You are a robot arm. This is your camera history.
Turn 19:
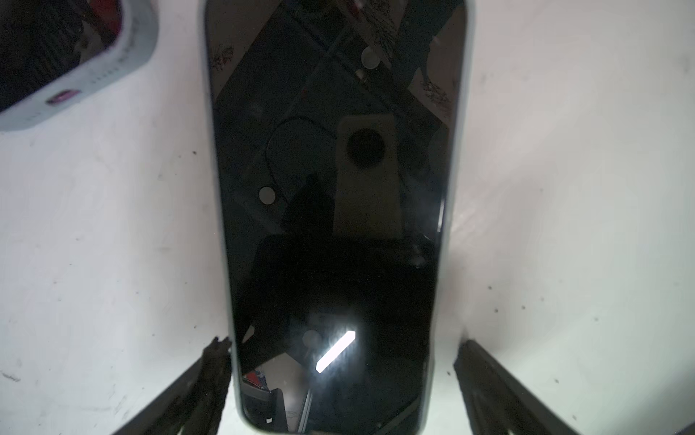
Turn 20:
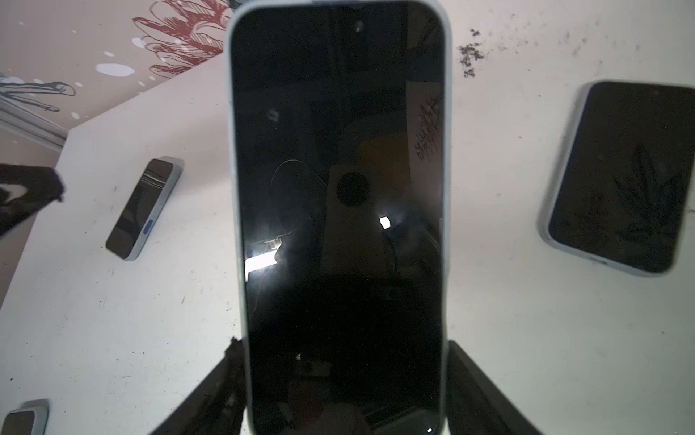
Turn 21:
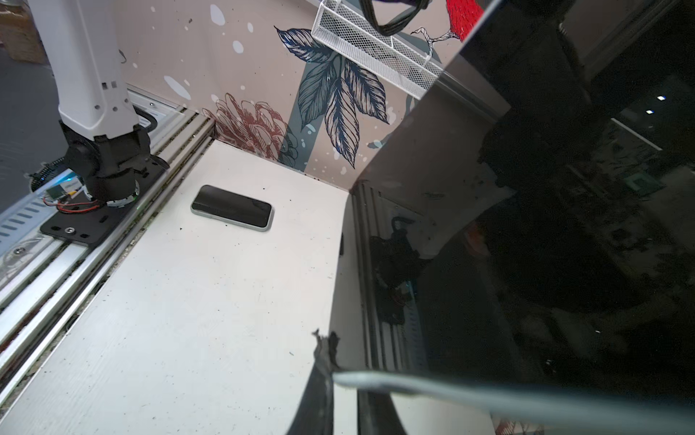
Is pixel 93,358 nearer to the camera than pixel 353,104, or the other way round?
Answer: pixel 93,358
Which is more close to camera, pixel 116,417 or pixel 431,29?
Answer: pixel 116,417
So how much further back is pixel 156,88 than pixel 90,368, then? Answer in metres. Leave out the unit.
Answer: 0.323
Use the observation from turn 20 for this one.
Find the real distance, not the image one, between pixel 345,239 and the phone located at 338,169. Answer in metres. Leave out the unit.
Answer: 0.022
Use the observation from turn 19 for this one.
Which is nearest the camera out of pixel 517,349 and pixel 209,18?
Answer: pixel 209,18
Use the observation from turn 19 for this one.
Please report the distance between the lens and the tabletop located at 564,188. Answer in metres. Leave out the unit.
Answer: 0.077
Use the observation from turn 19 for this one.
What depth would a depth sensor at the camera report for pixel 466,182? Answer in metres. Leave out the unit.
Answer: 0.079
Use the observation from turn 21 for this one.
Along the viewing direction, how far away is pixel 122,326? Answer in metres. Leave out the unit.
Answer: 0.331
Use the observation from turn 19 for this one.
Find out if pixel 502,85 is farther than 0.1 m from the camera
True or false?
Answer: false
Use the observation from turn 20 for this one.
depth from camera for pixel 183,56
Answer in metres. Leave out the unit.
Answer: 0.475
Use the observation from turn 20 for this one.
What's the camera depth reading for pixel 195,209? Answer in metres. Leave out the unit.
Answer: 0.348
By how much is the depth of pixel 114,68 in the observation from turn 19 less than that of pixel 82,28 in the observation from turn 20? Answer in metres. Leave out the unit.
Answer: 0.348
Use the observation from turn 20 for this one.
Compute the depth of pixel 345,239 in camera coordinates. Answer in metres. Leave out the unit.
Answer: 0.081
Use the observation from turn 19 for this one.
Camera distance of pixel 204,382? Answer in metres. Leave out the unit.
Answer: 0.077
